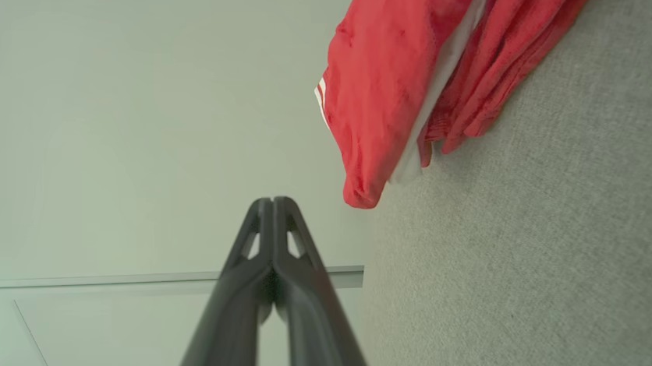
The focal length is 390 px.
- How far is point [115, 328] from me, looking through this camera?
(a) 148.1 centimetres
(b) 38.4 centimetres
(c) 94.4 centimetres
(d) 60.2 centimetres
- c
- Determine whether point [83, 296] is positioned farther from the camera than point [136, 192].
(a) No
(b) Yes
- b
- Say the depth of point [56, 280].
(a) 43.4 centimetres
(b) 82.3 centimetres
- b
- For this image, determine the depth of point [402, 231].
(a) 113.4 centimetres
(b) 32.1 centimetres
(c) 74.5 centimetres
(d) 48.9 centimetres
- b
